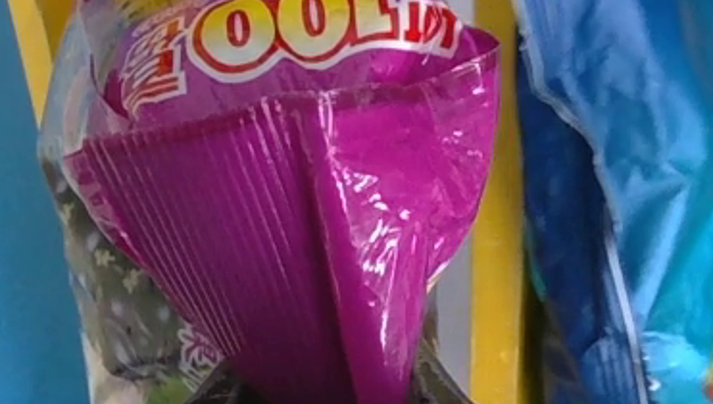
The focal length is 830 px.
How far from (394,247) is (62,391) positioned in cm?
38.0

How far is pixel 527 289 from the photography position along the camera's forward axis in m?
0.19

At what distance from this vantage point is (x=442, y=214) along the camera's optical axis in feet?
0.38

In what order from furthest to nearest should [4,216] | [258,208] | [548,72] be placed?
[4,216]
[548,72]
[258,208]

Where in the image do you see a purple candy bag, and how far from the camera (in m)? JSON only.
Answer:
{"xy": [291, 118], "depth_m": 0.094}

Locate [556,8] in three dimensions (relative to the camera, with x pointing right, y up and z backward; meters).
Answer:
(0.034, 0.032, -0.140)

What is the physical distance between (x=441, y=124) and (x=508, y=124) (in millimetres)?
57

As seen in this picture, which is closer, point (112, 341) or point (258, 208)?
point (258, 208)

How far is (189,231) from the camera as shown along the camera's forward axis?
102 mm

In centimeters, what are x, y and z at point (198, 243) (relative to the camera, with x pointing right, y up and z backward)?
(-1.9, -0.5, -10.3)

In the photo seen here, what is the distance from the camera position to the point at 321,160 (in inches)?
3.79

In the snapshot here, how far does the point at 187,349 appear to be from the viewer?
0.476 ft

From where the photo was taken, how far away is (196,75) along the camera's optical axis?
110 mm

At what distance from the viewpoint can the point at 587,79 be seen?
14.7 cm

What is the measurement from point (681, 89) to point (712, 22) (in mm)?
23

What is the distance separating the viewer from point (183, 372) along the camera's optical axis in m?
0.15

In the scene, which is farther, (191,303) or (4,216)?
(4,216)
